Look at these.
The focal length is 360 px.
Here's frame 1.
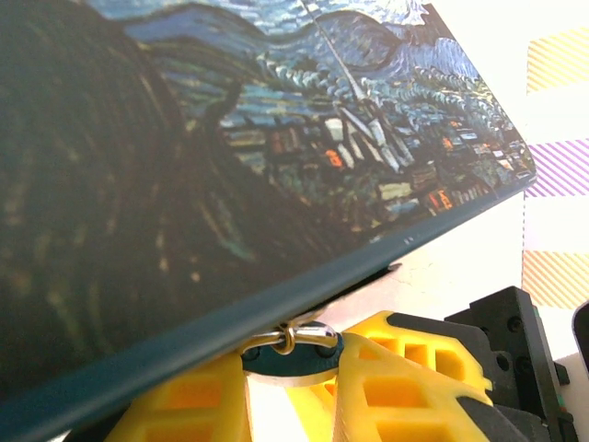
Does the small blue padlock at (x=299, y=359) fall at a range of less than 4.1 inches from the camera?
Yes.
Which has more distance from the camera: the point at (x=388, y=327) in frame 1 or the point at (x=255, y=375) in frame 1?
point at (x=388, y=327) in frame 1
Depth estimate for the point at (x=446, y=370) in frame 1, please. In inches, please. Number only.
5.0
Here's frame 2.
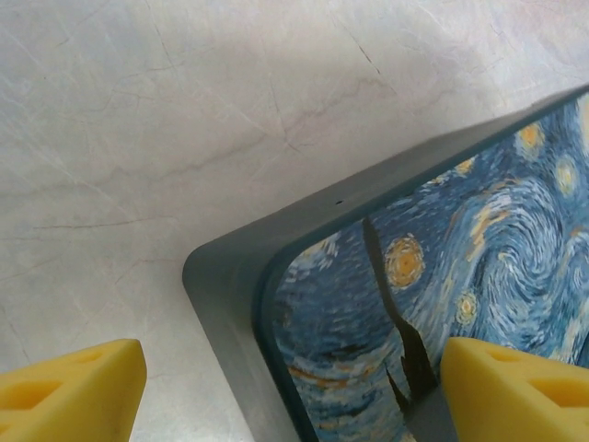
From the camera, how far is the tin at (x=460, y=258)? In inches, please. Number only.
3.8
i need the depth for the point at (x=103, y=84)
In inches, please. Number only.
4.9
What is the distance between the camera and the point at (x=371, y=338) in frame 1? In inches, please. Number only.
5.0
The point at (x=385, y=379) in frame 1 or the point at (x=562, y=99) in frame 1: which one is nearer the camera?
point at (x=385, y=379) in frame 1
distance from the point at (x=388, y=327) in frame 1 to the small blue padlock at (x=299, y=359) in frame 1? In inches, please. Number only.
2.3
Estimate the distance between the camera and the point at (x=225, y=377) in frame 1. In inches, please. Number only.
2.8
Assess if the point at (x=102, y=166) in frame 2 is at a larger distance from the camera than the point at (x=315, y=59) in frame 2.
No.
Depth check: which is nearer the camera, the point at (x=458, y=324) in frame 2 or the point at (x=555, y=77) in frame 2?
point at (x=458, y=324) in frame 2
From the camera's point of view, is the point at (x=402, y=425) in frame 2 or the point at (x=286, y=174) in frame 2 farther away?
point at (x=286, y=174) in frame 2
